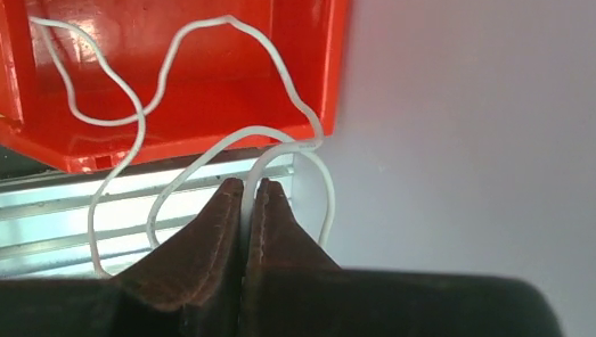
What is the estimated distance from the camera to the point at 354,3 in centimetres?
24.6

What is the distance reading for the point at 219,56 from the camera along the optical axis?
0.294 meters

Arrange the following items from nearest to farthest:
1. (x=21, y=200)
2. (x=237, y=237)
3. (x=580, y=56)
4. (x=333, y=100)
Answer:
(x=237, y=237)
(x=580, y=56)
(x=333, y=100)
(x=21, y=200)

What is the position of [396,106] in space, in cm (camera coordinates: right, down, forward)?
(4.5, -2.9, 23.0)

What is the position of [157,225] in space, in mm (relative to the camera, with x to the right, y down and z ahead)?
(-100, 41, 346)

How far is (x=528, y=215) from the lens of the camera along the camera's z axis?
0.170m

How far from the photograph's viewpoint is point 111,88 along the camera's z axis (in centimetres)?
27.1

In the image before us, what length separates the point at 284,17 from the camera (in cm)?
28.1

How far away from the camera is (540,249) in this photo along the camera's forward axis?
0.168m

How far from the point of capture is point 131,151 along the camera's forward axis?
0.229 m

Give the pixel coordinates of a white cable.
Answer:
[170, 56]

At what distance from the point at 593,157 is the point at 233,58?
0.208m

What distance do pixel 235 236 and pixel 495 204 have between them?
11.9cm

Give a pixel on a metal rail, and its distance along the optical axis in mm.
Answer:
(48, 212), 309 mm

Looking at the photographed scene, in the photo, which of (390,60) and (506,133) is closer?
(506,133)

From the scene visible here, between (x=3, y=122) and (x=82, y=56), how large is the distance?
0.056 m

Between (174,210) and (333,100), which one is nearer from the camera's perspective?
(333,100)

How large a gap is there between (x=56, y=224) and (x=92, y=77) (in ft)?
0.361

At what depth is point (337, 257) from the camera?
31.5 centimetres
